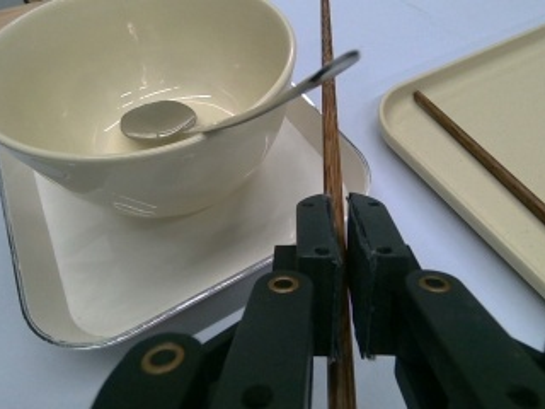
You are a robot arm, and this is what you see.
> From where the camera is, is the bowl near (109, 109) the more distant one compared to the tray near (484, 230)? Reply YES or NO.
YES
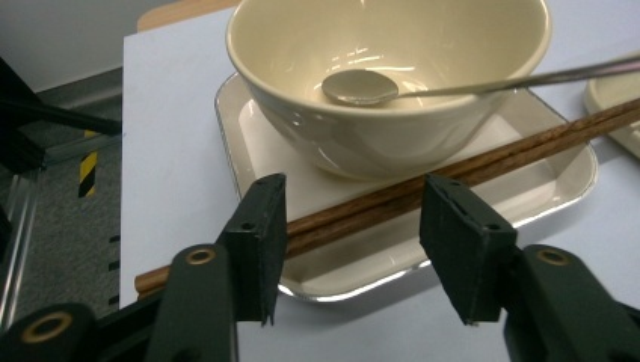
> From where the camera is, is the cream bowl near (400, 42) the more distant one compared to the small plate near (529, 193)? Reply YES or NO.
YES
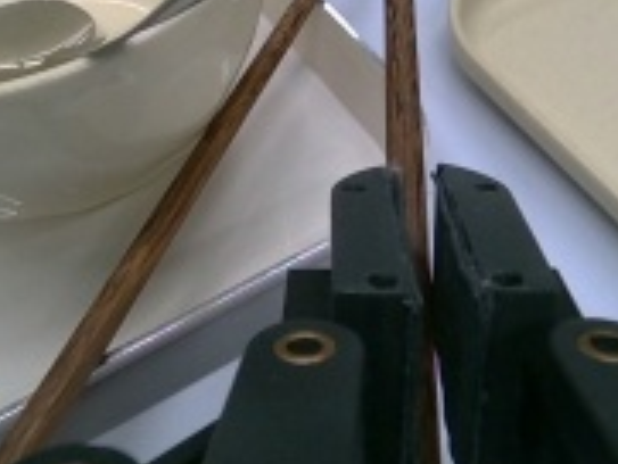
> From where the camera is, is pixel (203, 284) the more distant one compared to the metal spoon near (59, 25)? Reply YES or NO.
NO
